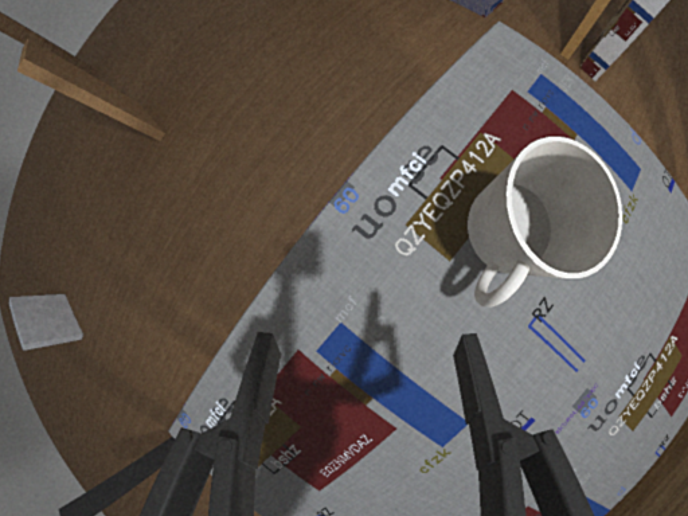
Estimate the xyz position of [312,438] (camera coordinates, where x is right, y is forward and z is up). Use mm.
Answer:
(-39, 280, -200)

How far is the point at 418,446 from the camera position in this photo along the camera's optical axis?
256 millimetres

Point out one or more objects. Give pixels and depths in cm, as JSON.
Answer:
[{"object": "mug", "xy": [548, 218], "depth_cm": 23.1}]

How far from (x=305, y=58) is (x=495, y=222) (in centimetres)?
135.8

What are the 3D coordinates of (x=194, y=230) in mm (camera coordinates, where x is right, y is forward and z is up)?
(-694, 1224, 123)

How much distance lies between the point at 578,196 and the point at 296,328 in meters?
0.28

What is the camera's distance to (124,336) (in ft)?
4.40

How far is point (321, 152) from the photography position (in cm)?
110.2

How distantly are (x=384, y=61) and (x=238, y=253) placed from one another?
103.7 centimetres

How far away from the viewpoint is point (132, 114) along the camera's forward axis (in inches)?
41.57

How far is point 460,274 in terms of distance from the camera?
25.3cm

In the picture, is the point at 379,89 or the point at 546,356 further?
the point at 379,89

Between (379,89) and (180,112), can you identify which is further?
(180,112)

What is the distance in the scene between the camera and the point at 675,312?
0.19 meters

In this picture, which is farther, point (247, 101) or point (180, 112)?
point (180, 112)

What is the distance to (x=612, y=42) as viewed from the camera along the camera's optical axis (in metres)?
0.58

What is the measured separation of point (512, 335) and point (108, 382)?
2.25m

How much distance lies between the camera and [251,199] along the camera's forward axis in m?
1.16
